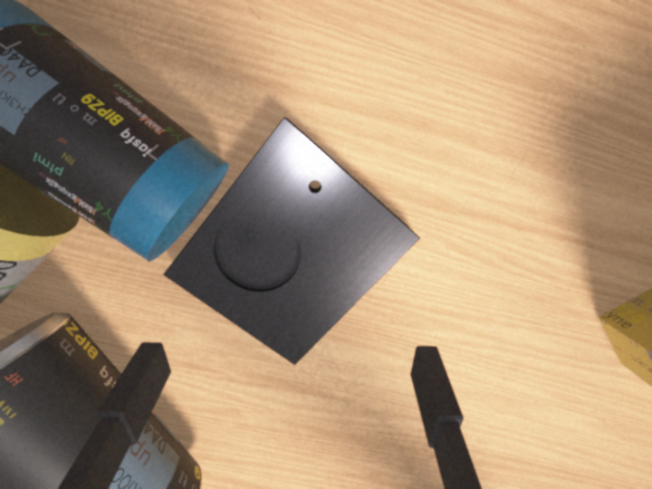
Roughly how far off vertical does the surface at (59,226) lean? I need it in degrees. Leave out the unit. 0
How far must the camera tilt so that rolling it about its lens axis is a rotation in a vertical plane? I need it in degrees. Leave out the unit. 71
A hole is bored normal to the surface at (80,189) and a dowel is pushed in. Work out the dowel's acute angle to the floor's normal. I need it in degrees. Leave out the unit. 14
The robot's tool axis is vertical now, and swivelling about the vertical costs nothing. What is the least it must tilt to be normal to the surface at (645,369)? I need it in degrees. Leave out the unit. 90
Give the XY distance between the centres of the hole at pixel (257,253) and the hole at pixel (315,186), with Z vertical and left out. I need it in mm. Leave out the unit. 40
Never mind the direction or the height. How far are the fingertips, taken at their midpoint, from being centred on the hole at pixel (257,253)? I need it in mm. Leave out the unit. 24
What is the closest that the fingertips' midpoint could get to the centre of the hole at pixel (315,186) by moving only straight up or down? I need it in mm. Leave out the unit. 44
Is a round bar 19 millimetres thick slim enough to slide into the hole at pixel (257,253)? yes
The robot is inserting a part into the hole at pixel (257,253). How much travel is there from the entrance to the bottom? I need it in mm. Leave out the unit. 3
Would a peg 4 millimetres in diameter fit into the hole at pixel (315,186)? yes
